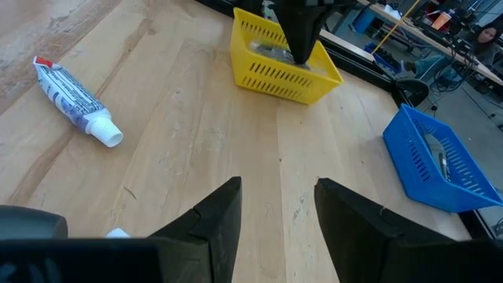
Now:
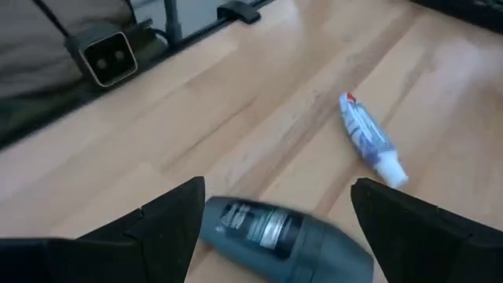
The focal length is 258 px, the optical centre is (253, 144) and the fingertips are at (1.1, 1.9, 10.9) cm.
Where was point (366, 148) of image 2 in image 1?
[72, 112]
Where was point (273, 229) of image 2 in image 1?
out of view
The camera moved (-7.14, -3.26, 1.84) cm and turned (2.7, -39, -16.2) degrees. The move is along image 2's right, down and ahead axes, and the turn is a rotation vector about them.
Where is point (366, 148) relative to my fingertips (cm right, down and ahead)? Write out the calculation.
In image 1: (72, 112)
Lens distortion: small
Without the rotation = (72, 112) rotated by (-2.7, 39, 16.2) degrees = (280, 111)
Disparity in x = 280 − 366 = -86 px
Pixels from centre = 280 − 253 = 27 px
Depth = (focal length × move right − pixels from centre × move ahead) / disparity = (258 × (-7.14) − 27 × 1.84) / (-86) = (-1842.12 − 49.68) / (-86) = -1891.8 / (-86) = 22.0 cm
Right of the camera = (x − centre x) × depth / focal length = (366 − 253) × 22.0 / 258 = 9.6 cm
Down from the camera = (y − centre y) × depth / focal length = (148 − 144) × 22.0 / 258 = 0.3 cm
Offset = (right, down, depth) − fingertips = (9.6, 0.3, 22.0) − (1.1, 1.9, 10.9) = (8.5, -1.6, 11.1) cm
Between the fingers? no
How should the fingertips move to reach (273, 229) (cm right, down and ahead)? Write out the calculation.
In image 1: out of view, so can't triangulate
Depth by eye ≈ 14.8 cm
Right of the camera = (x − centre x) × depth / focal length = (273 − 253) × 14.8 / 258 = 1.1 cm
Down from the camera = (y − centre y) × depth / focal length = (229 − 144) × 14.8 / 258 = 4.9 cm
Offset = (right, down, depth) − fingertips = (1.1, 4.9, 14.8) − (1.1, 1.9, 10.9) = (0.0, 3.0, 3.9) cm
Between the fingers? no
